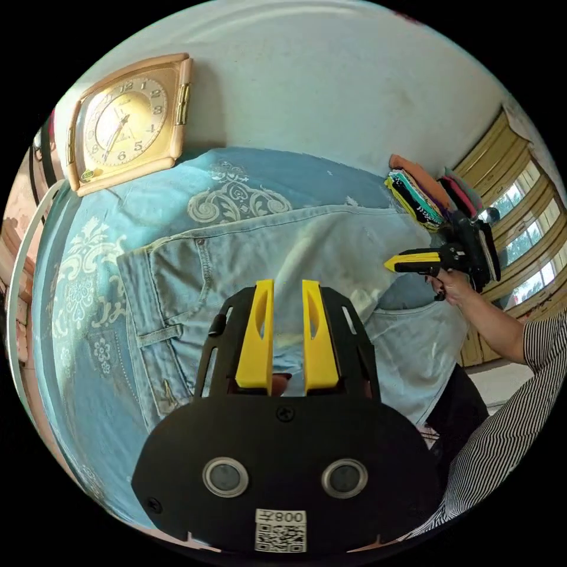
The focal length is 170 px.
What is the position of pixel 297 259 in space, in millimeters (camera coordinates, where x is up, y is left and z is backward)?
(80, -28, -447)

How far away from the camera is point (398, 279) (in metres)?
0.54

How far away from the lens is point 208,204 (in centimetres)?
44.0

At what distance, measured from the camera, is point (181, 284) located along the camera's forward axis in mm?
308

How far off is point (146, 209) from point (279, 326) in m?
0.54

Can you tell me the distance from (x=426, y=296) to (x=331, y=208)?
1.832ft

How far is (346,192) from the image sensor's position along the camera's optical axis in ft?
2.29

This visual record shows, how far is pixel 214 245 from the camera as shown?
383 mm

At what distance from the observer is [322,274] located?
1.479ft

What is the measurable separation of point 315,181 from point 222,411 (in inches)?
32.16

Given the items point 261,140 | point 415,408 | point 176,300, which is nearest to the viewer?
point 176,300

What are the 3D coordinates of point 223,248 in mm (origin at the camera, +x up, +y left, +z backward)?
(100, 160, -393)

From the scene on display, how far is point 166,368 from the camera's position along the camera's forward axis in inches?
9.74

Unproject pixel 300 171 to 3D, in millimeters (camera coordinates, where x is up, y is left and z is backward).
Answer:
(538, -64, -650)

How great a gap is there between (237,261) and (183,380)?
0.29 meters

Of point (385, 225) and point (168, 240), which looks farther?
point (385, 225)

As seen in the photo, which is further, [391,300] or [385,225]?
[385,225]

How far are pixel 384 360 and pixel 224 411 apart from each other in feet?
1.60

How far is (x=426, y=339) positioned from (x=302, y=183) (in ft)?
2.62

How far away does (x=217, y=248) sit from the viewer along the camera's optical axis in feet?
1.26

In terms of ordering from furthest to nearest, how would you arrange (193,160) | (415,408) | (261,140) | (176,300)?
1. (261,140)
2. (193,160)
3. (415,408)
4. (176,300)

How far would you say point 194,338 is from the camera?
0.932 feet

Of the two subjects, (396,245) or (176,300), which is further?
(396,245)
